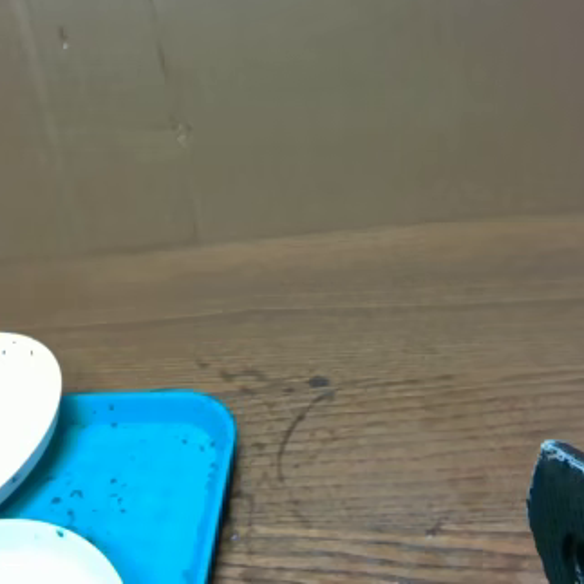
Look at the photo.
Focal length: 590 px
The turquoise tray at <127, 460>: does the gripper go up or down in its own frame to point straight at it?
down
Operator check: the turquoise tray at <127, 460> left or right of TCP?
left
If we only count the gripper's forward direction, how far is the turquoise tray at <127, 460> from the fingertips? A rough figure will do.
roughly 20 cm
